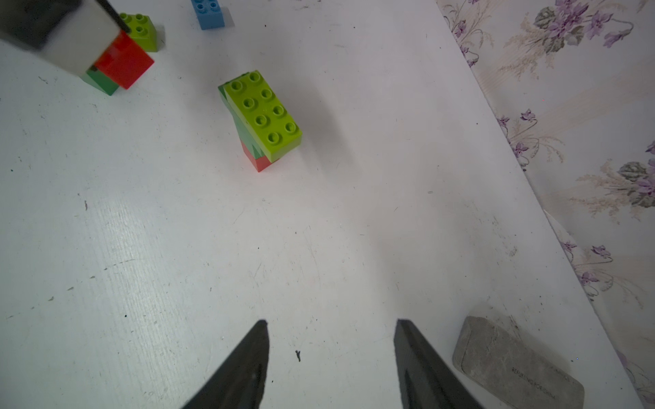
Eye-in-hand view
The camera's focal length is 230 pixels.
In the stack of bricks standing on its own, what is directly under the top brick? A darker green piece is under the top brick.
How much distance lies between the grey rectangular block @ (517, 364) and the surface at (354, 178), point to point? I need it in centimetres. 29.4 cm
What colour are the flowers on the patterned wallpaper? The flowers are purple.
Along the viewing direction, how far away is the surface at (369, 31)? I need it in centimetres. 38.3 cm
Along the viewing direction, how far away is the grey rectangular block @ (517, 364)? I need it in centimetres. 28.0 cm
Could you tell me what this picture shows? It shows colourful toy building bricks and a grey block on a scuffed white surface beside floral wallpaper, with two dark gripper fingers at the bottom edge.
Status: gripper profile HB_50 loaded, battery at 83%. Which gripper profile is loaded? HB_50
